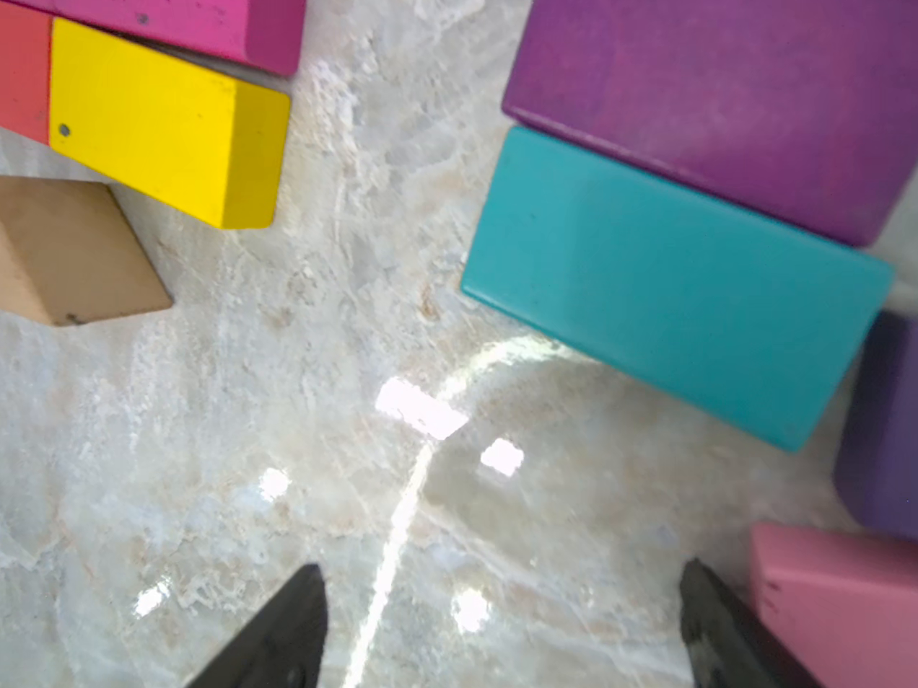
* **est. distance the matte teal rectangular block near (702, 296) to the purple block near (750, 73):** 3.1 cm
